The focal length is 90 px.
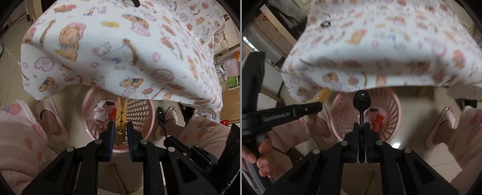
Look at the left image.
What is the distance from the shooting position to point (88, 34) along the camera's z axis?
60 millimetres

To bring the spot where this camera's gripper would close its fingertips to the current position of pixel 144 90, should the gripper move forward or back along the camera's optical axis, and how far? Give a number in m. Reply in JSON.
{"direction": "forward", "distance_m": 0.036}

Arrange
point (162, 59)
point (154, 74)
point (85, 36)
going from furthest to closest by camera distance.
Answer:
point (154, 74), point (162, 59), point (85, 36)

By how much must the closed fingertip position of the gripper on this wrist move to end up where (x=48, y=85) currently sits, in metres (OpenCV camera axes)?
(-0.132, -0.063, 0.004)

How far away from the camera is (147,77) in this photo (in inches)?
4.83

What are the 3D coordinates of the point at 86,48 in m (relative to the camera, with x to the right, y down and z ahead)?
(-0.028, -0.045, 0.068)

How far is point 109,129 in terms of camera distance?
99mm

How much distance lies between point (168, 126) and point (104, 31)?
587mm

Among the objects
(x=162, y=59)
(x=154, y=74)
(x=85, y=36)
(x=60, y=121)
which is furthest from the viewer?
(x=60, y=121)

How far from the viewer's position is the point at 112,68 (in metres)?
0.097

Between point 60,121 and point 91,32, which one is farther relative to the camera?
point 60,121

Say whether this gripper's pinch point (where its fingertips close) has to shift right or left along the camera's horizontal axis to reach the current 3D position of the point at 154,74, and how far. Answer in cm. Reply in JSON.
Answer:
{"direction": "right", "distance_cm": 4.2}

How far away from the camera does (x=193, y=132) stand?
29.0cm

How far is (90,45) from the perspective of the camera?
0.066 m

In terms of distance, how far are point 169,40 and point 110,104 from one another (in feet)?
1.361

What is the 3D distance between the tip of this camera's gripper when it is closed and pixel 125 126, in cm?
1.4

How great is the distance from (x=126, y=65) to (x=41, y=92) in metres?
0.163

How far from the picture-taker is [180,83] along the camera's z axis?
0.346 ft

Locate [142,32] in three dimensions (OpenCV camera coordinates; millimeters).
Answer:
(25, -75, 79)

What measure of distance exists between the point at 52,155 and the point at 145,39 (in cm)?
58.8

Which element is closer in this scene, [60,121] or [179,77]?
[179,77]

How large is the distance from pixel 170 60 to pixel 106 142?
0.108 m

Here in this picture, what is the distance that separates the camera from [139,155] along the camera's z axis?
65 mm

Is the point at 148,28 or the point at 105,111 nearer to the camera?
the point at 148,28

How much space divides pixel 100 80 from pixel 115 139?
3.17 inches

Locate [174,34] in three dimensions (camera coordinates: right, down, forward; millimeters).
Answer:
(98, -118, 112)

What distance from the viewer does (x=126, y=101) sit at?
0.135 m
